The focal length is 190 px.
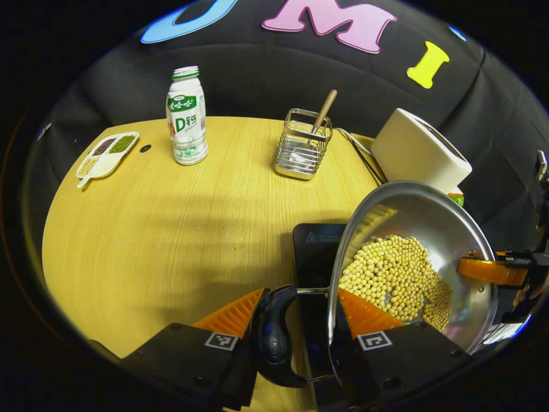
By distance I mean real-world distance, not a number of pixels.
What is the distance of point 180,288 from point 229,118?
0.470 meters

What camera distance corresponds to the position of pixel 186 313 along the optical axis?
0.523ft

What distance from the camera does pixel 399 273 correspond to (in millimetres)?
163

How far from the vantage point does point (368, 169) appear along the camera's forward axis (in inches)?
14.97

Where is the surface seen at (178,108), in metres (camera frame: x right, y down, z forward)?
(-0.147, -0.161, 0.206)

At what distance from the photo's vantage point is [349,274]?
157 mm

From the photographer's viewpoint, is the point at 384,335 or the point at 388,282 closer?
the point at 384,335

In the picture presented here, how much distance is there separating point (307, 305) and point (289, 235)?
0.121 meters

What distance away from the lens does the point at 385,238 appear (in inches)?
7.69

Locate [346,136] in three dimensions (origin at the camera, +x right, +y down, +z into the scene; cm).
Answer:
(20.9, -23.8, 47.8)

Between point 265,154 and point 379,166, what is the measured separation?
28.0 cm

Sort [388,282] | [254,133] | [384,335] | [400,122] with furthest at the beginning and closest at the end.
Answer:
[254,133] → [400,122] → [388,282] → [384,335]

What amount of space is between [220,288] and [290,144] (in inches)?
10.57

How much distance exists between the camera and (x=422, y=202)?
17.0 centimetres

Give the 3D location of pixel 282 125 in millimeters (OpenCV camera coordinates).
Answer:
(15, -251, 460)

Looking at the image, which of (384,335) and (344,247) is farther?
(344,247)

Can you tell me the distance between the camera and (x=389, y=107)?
0.479 meters

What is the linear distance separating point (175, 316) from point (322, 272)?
0.595 feet

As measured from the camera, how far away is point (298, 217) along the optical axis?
271mm

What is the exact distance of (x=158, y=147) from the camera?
0.332 meters

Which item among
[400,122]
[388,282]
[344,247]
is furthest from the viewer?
[400,122]

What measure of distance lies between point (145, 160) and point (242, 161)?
21.5 centimetres

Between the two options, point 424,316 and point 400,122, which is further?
point 400,122
